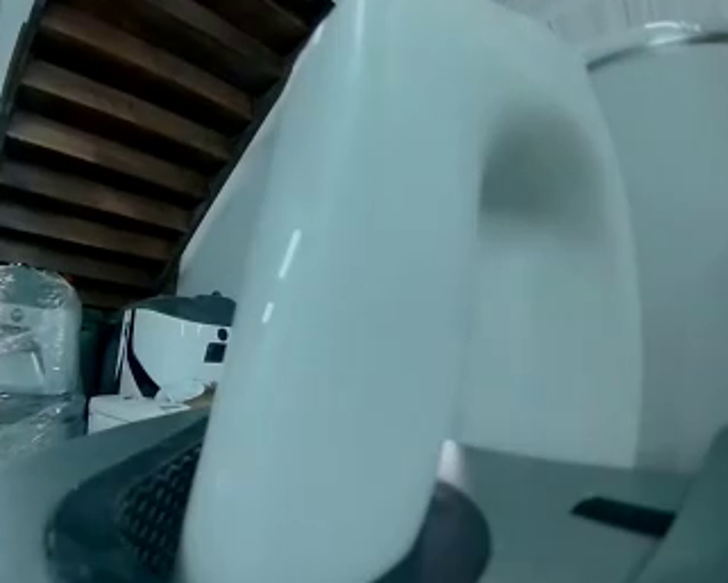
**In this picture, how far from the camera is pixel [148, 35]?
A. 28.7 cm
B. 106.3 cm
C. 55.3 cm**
B

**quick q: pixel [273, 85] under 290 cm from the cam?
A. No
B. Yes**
B

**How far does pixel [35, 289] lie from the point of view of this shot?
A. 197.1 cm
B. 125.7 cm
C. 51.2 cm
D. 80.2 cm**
D

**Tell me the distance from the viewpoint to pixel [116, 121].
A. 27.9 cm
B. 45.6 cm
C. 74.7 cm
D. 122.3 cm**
D

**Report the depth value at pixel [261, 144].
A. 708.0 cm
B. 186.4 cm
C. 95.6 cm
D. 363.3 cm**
B

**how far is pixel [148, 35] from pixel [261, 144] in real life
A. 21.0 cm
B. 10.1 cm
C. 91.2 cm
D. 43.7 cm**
C

